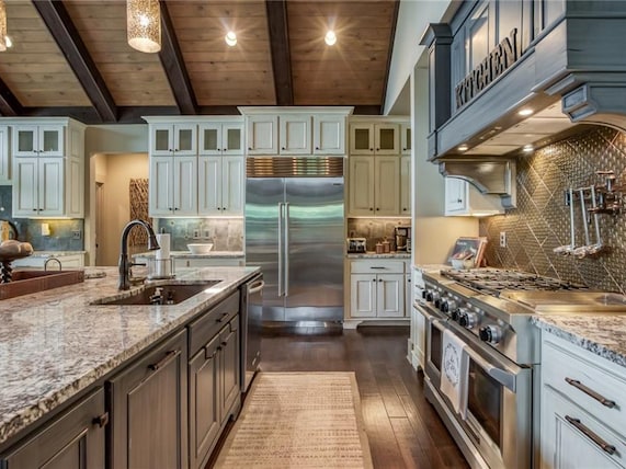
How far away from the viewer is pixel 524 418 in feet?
4.68

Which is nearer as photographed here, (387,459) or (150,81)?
(387,459)

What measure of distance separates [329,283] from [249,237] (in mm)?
1173

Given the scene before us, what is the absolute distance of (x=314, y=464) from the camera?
77.4 inches

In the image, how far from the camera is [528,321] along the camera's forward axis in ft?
4.68

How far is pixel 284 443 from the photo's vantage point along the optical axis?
2.17 metres

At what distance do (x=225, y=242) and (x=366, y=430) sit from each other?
144 inches

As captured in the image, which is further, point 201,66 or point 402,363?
point 201,66

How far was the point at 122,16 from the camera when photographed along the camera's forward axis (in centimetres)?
456

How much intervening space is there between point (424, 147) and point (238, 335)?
7.58ft

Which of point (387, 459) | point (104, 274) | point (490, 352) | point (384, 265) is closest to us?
point (490, 352)

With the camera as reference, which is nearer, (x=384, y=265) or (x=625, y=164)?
(x=625, y=164)

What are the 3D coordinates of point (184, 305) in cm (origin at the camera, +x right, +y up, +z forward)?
(-55, -31, 161)

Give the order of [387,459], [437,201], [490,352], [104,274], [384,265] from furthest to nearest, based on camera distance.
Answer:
[384,265] → [437,201] → [104,274] → [387,459] → [490,352]

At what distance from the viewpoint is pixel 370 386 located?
2.91m

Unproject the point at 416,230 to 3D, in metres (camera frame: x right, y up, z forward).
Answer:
(0.94, 0.03, 3.33)

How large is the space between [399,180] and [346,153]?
799mm

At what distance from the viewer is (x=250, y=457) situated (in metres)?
2.03

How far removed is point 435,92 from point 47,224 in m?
5.67

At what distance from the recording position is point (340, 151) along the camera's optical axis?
4.73 m

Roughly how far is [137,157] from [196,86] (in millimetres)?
2355

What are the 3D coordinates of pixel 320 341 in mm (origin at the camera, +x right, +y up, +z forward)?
(90, -1208, 4159)

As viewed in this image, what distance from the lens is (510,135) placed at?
2.05 m
